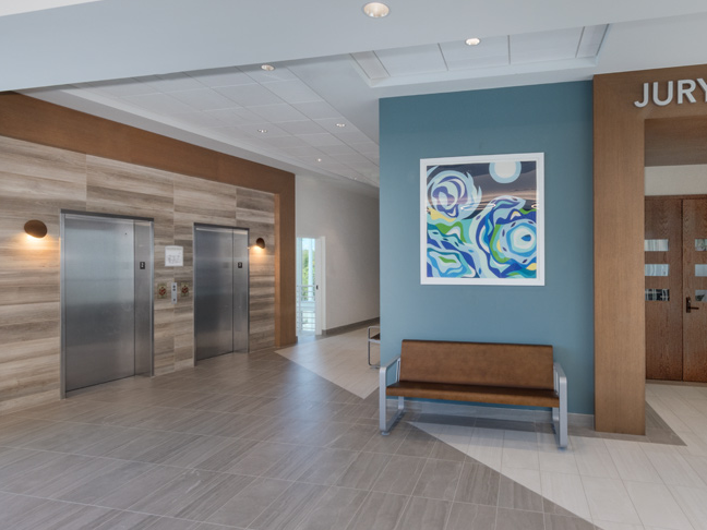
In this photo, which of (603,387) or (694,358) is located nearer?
(603,387)

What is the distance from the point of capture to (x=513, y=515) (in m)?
3.81

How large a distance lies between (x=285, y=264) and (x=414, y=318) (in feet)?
18.2

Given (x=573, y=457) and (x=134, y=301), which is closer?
(x=573, y=457)

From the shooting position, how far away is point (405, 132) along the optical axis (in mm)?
5880

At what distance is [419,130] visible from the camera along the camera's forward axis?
582 centimetres

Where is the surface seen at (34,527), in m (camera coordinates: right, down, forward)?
(-2.04, 1.66, 3.94)

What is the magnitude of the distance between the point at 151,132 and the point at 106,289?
2288 millimetres

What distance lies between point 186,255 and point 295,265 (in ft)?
9.51

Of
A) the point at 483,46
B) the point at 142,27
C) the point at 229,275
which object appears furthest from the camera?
the point at 229,275

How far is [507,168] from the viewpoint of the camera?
550cm

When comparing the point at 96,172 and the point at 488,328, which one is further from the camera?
the point at 96,172

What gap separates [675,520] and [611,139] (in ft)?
10.3

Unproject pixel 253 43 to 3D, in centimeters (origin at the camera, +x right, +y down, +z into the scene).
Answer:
(-72, -164, 391)

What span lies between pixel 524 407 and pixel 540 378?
326 millimetres

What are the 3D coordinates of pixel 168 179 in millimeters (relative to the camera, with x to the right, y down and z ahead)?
(-2784, -1347, 8458)

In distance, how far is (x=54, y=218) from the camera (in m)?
6.88

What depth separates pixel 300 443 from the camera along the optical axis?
211 inches

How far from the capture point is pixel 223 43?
3939 mm

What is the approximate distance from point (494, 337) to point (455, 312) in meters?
0.47

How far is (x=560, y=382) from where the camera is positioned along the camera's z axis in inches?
188

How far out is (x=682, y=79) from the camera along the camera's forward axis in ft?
15.2

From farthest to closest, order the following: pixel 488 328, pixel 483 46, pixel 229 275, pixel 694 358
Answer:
1. pixel 229 275
2. pixel 694 358
3. pixel 488 328
4. pixel 483 46
